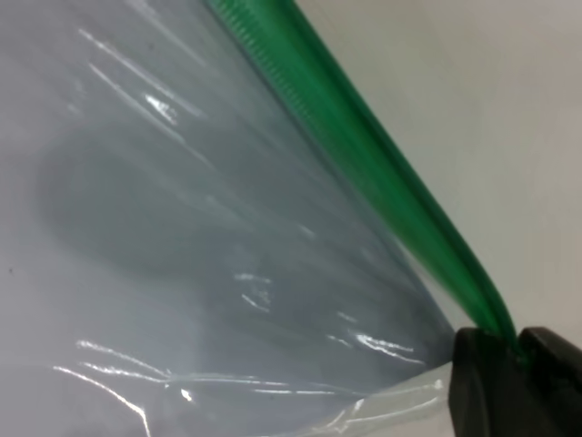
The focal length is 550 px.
From the lens, point (495, 120) is about 0.17m away.
In the depth comparison of point (395, 88) and point (578, 312), the closer one is point (395, 88).
In camera coordinates, point (516, 175) has a depth of 0.18m.
Going straight from point (395, 88) to point (579, 326) covers 0.10m.
